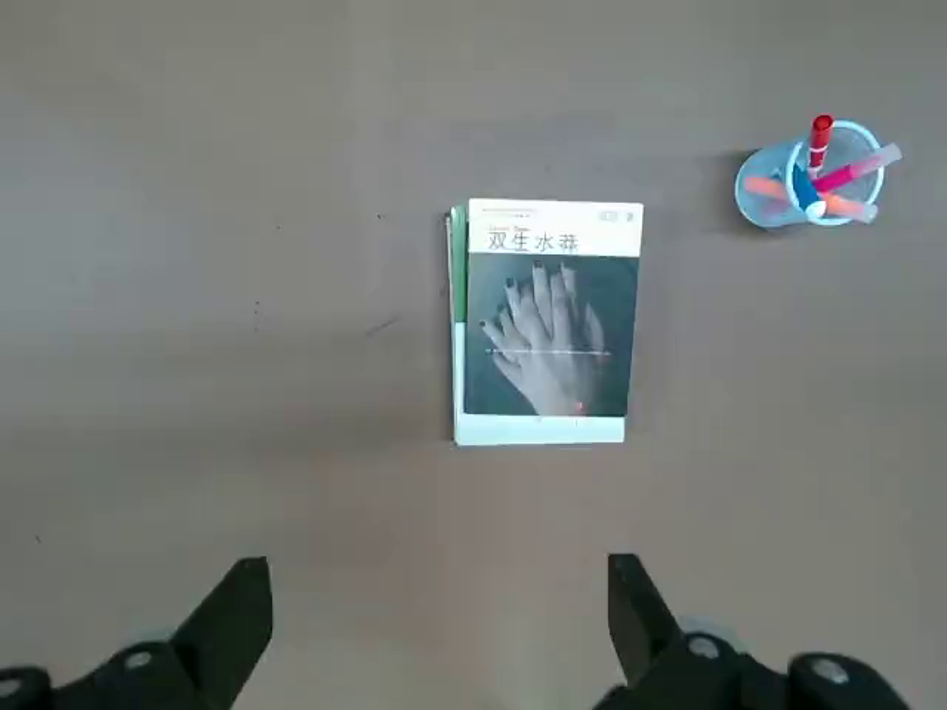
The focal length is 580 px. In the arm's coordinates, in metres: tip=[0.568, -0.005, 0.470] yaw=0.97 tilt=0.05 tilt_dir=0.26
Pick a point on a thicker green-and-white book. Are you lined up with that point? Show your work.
Thicker green-and-white book: pixel (457, 333)
Where the gripper would land: (452, 350)
Error right in the picture ≈ 0.005 m
Error up in the picture ≈ 0.017 m
Picture right, in the arm's axes = (cos(yaw), sin(yaw)) = (cos(0.97), sin(0.97)) = (0.565, 0.825)
Picture up, in the arm's axes = (-sin(yaw), cos(yaw)) = (-0.825, 0.565)
Move = error right × picture right + error up × picture up = 0.005 × (0.565, 0.825) + 0.017 × (-0.825, 0.565) = (-0.011, 0.014) m
New position = tip + move = (0.568, -0.005) + (-0.011, 0.014) = (0.557, 0.009) m
Distance to move = √((-0.011)² + 0.014²) = 0.018 m
Lined up (within 0.02 m)? 0.018 < 0.02, so yes
